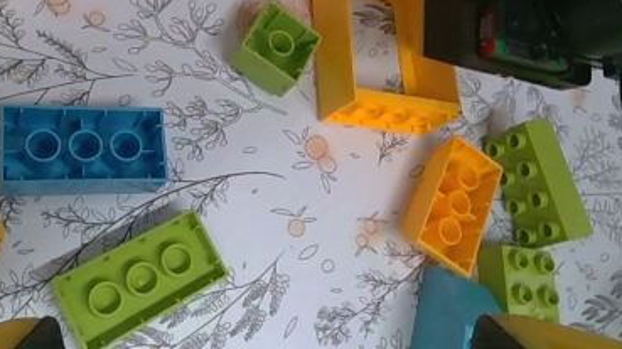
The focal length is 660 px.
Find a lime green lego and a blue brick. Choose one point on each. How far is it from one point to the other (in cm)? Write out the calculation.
Lime green lego: pixel (117, 292), depth ≈ 25.2 cm
Blue brick: pixel (56, 149), depth ≈ 25.4 cm
Offset in the image plane ≈ 6.0 cm
Depth offset = 25.4 - 25.2 = 0.2 cm
Distance = sqrt(offset in the image plane^2 + depth offset^2) = sqrt(6.0^2 + 0.2^2) = 6.0 cm
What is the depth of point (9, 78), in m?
0.276
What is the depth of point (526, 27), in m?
0.253
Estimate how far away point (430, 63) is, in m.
0.349
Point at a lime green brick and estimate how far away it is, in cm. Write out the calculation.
Pixel: (277, 48)
Edges: (255, 84), (297, 19)
Size in the image = sqrt((297 - 255)^2 + (84 - 19)^2) = 77 px
Actual size ≈ 3.8 cm
Depth = focal length * actual size / size in the image = 660 * 3.8 / 77 = 32.6 cm
